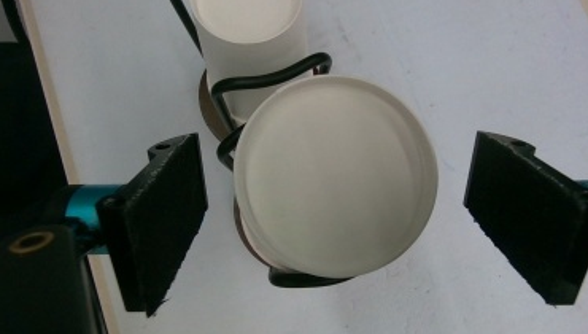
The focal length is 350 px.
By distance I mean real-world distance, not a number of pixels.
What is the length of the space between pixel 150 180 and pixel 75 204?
1.8 centimetres

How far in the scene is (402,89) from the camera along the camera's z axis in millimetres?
314

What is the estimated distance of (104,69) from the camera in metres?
0.31

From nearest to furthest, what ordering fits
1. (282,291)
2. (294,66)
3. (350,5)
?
1. (294,66)
2. (282,291)
3. (350,5)

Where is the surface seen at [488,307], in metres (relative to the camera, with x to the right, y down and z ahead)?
(0.164, 0.119, 0.281)

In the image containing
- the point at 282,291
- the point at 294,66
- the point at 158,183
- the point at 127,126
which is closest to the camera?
the point at 158,183

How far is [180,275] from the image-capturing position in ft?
0.92

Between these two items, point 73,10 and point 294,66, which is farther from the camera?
point 73,10

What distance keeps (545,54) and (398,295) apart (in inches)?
10.65

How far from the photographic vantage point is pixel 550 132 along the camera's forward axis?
1.016 ft

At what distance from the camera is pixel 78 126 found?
303 millimetres

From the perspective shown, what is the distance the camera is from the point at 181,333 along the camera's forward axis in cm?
27.4

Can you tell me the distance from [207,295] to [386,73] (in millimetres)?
247

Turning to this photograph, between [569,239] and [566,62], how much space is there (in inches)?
13.72

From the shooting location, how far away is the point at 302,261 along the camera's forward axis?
0.337 ft

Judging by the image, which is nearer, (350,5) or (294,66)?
(294,66)

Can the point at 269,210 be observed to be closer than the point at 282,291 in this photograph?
Yes

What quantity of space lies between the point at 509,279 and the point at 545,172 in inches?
10.35

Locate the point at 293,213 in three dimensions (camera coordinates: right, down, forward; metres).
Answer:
(0.000, 0.014, 0.106)

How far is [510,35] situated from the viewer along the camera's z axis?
0.33 metres

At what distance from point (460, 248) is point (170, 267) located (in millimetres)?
272

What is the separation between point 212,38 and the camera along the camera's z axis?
164mm

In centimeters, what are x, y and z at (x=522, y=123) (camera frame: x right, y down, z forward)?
(21.2, -4.1, 31.1)
